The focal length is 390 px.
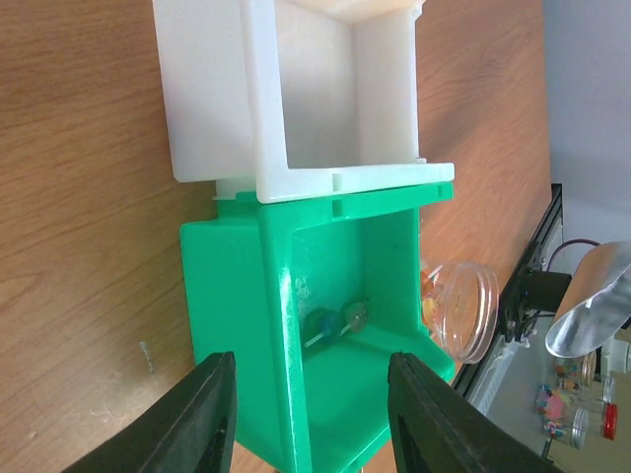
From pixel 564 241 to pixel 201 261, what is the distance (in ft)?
3.00

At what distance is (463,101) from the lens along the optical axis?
0.42m

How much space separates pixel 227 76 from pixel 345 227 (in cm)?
15.5

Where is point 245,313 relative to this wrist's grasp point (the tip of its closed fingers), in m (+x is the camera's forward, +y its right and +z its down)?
(0.057, -0.027, -0.005)

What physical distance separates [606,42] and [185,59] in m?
0.77

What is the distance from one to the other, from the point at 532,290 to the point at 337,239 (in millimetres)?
458

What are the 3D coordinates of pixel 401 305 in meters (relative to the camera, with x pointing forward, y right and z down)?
(0.278, 0.065, 0.049)

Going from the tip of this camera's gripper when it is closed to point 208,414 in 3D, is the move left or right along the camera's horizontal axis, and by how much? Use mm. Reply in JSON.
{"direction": "left", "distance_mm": 20}

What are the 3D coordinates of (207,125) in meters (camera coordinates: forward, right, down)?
(0.153, -0.041, -0.045)

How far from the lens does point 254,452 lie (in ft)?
0.53

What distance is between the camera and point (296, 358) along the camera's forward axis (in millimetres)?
136

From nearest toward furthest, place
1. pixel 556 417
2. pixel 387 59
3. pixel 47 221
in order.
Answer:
1. pixel 47 221
2. pixel 387 59
3. pixel 556 417

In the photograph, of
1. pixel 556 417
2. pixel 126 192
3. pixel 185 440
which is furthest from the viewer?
pixel 556 417

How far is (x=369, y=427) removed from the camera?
0.18m

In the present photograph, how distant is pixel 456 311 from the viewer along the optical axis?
0.30 meters

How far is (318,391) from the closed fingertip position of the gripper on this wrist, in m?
0.12

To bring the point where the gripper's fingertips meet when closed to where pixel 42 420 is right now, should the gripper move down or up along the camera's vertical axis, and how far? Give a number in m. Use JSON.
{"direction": "down", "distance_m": 0.036}

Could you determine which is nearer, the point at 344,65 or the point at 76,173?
the point at 76,173

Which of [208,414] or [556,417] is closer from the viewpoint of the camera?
[208,414]

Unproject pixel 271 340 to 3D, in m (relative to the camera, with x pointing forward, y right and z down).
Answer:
(0.133, -0.014, 0.035)

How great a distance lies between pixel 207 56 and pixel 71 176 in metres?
0.07

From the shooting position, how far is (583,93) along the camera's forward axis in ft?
2.27

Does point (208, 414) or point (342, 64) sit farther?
point (342, 64)

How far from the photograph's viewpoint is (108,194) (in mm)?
161

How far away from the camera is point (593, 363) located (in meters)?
0.85

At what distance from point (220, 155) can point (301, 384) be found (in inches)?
3.62

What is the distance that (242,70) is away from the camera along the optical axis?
13.4 centimetres
